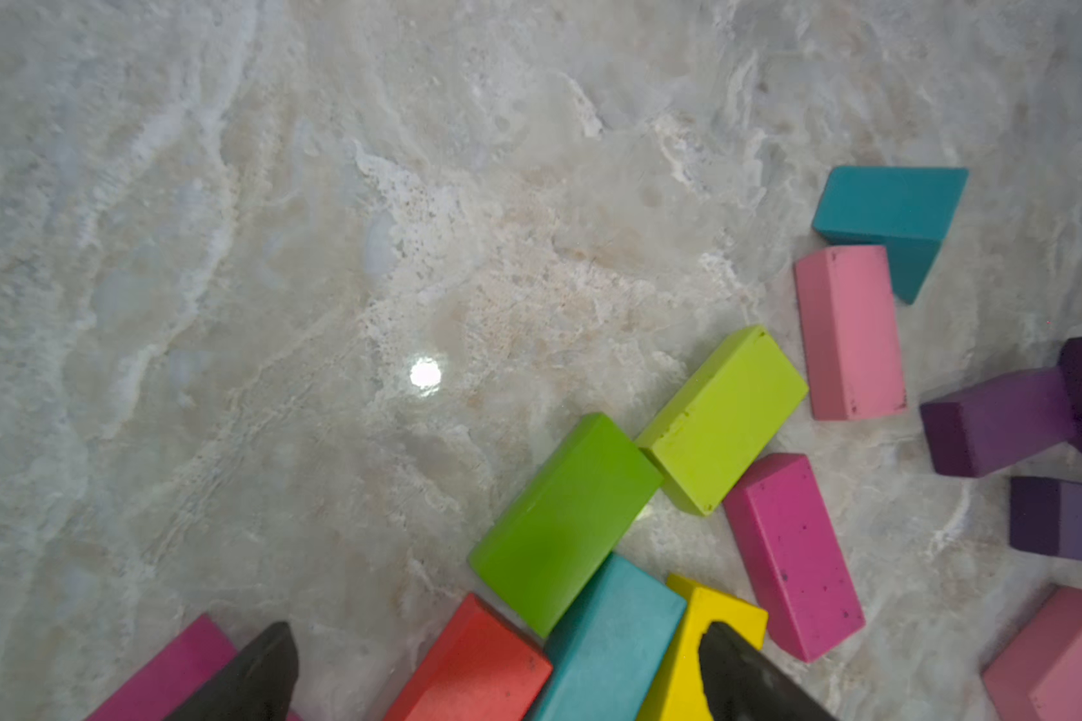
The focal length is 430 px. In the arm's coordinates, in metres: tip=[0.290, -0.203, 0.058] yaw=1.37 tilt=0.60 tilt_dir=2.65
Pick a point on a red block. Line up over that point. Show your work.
Red block: pixel (460, 690)
Where the gripper would land: (475, 582)
Offset right in the picture ≈ -0.005 m
Offset up in the picture ≈ -0.026 m
Picture right, in the arm's axes = (cos(yaw), sin(yaw)) = (cos(1.37), sin(1.37)) = (0.199, 0.980)
Picture up, in the arm's axes = (-sin(yaw), cos(yaw)) = (-0.980, 0.199)
Move = offset right · picture right + offset up · picture up = -0.005 · (0.199, 0.980) + (-0.026) · (-0.980, 0.199) = (0.024, -0.010) m
Target = tip + move = (0.290, -0.203) + (0.024, -0.010) = (0.314, -0.213) m
Length of the move = √(0.024² + (-0.010)²) = 0.026 m
Already lined up (within 0.02 m)? 0.026 ≥ 0.02, so no
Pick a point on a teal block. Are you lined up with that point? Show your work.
Teal block: pixel (607, 662)
Where the gripper would land: (475, 582)
Offset right in the picture ≈ 0.041 m
Offset up in the picture ≈ -0.023 m
Picture right, in the arm's axes = (cos(yaw), sin(yaw)) = (cos(1.37), sin(1.37)) = (0.199, 0.980)
Picture up, in the arm's axes = (-sin(yaw), cos(yaw)) = (-0.980, 0.199)
Move = offset right · picture right + offset up · picture up = 0.041 · (0.199, 0.980) + (-0.023) · (-0.980, 0.199) = (0.031, 0.036) m
Target = tip + move = (0.290, -0.203) + (0.031, 0.036) = (0.321, -0.167) m
Length of the move = √(0.031² + 0.036²) = 0.048 m
Lined up (within 0.02 m)? 0.048 ≥ 0.02, so no
